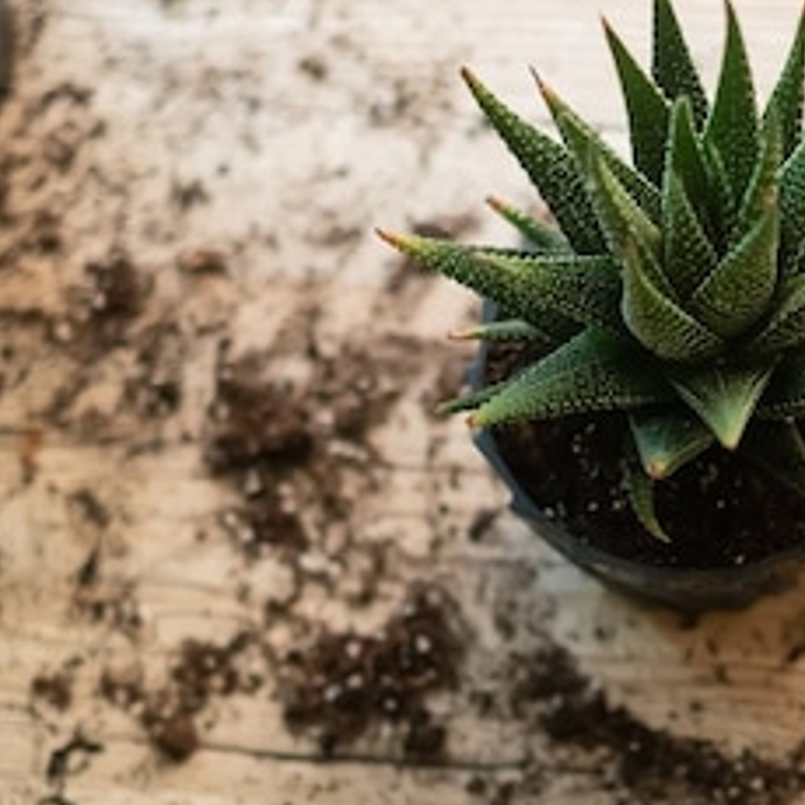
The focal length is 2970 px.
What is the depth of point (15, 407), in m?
0.69
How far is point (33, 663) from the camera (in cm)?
66.6
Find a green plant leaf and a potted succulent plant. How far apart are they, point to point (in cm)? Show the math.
Green plant leaf: pixel (526, 281), depth ≈ 57.5 cm
Potted succulent plant: pixel (698, 320), depth ≈ 57.2 cm
Offset across the image ≈ 3.4 cm
Depth offset = 57.5 - 57.2 = 0.3 cm
Straight-line distance = √(offset across the image² + depth offset²) = √(3.4² + 0.3²) = 3.4 cm
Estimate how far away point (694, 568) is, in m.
0.62
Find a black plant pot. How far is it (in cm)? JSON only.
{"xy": [680, 575], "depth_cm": 61.7}
